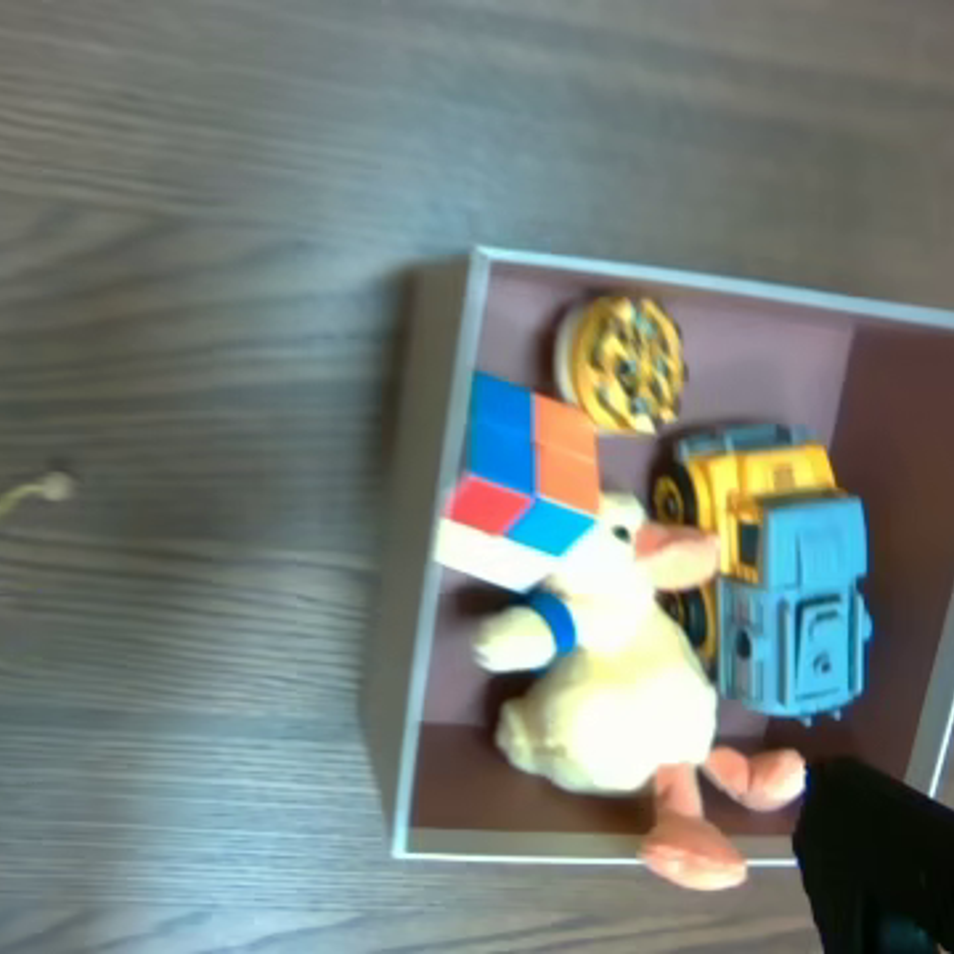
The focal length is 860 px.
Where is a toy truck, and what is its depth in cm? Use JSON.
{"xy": [772, 621], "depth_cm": 30.5}
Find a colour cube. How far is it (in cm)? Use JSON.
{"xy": [526, 494], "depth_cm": 27.6}
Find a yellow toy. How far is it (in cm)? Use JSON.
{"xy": [608, 730], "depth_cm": 30.1}
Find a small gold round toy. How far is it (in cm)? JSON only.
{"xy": [621, 369], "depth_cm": 30.5}
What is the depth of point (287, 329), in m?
0.32
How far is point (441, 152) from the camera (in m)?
0.32
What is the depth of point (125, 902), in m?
0.36
